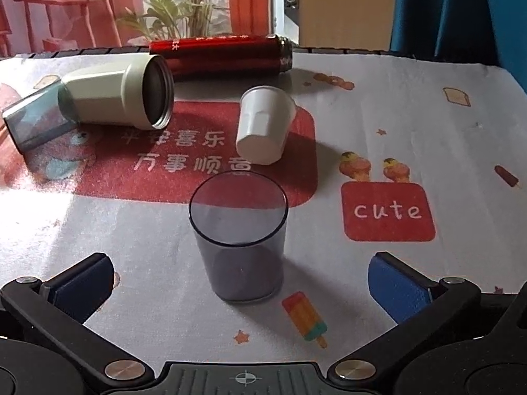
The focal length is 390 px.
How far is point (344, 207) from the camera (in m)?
0.374
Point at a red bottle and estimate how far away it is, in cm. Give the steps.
Position in the image: (223, 56)
Endpoints: (220, 36), (222, 76)
Apparent size = sqrt((222 - 220)^2 + (76 - 36)^2) = 40 px
Physical size: about 5.5 cm
Distance = focal length * physical size / apparent size = 390 * 5.5 / 40 = 53.6 cm
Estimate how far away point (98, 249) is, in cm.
34.5
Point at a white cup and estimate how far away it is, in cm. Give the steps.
Position in the image: (266, 108)
Endpoints: (250, 161), (274, 87)
Apparent size = sqrt((274 - 250)^2 + (161 - 87)^2) = 78 px
Physical size: about 8.4 cm
Distance = focal length * physical size / apparent size = 390 * 8.4 / 78 = 42.0 cm
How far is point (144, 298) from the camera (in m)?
0.308
